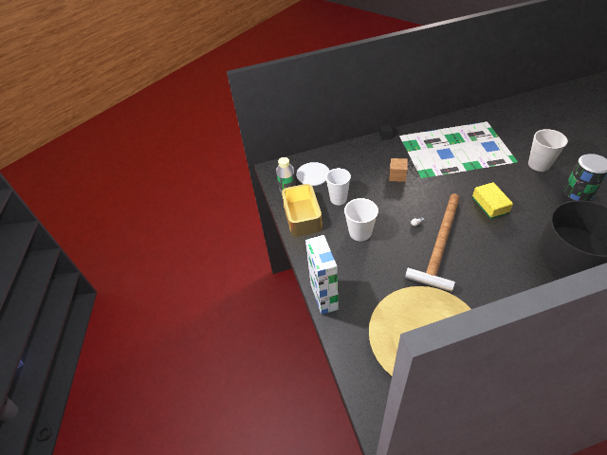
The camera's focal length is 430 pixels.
Query: How far is the block at (398, 170) to the sponge at (492, 200), in m? Round it.
Result: 0.3 m
Query: How far is the spot at (464, 101) to the box at (322, 274), in m? Round it.
Result: 1.0 m
Query: How far is the spot at (39, 260) to the spot at (566, 251), in m? Round it.
Result: 1.8 m
Query: How far is the spot at (273, 336) to the spot at (549, 255), in m? Round it.
Result: 1.1 m
